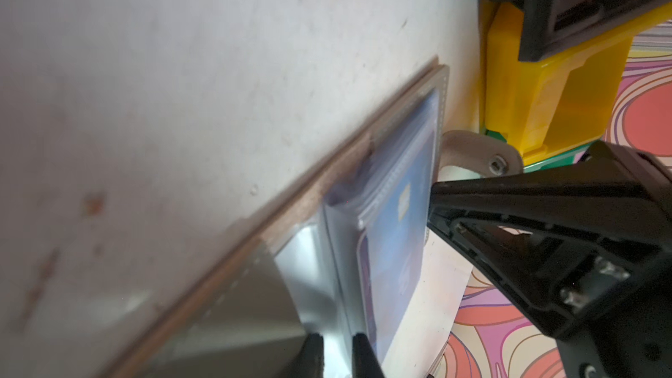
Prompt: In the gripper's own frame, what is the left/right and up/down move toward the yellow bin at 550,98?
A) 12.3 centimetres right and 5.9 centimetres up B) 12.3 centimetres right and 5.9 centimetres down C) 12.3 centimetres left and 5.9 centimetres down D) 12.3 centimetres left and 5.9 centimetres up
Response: A)

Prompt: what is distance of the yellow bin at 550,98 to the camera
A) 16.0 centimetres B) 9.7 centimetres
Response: A)

